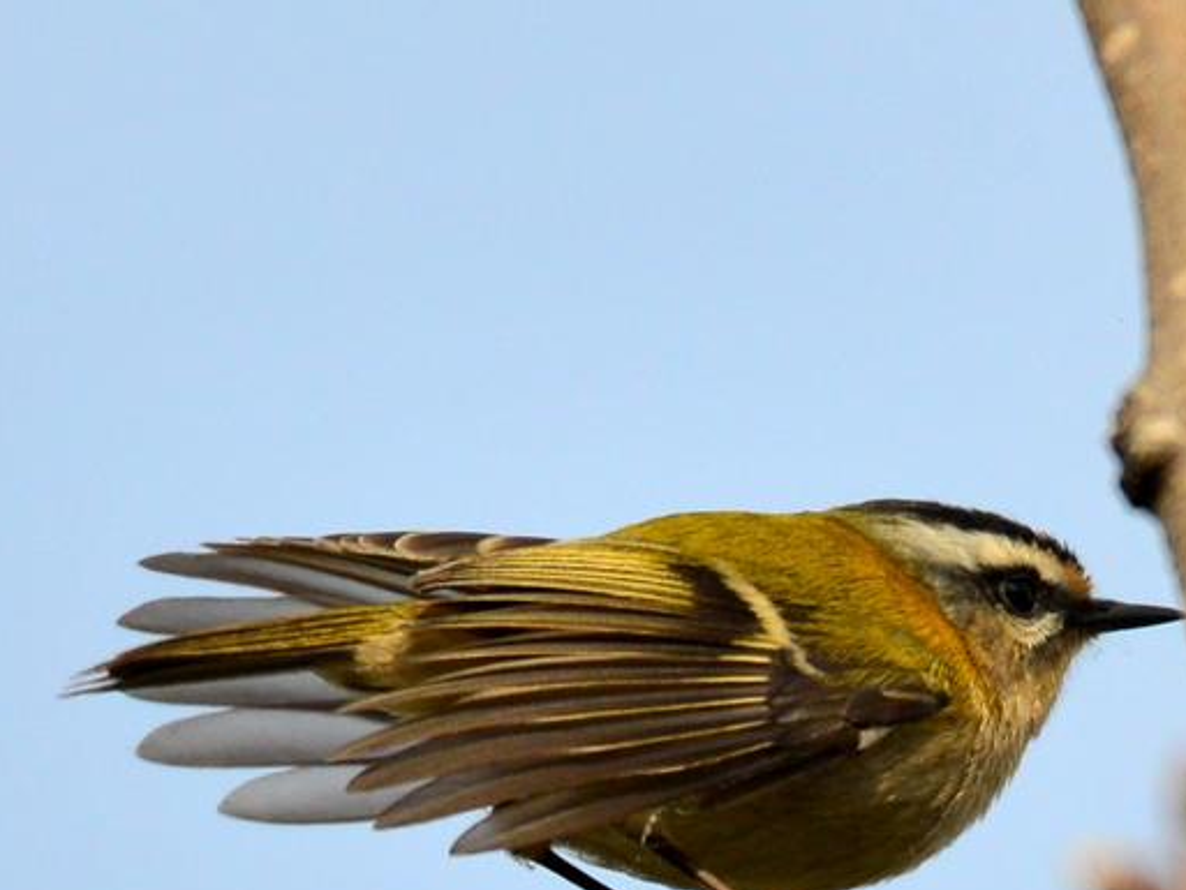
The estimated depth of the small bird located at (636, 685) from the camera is 10.4 inches.
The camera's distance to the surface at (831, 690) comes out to 10.9 inches.
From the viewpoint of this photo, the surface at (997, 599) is 12.4 inches away.
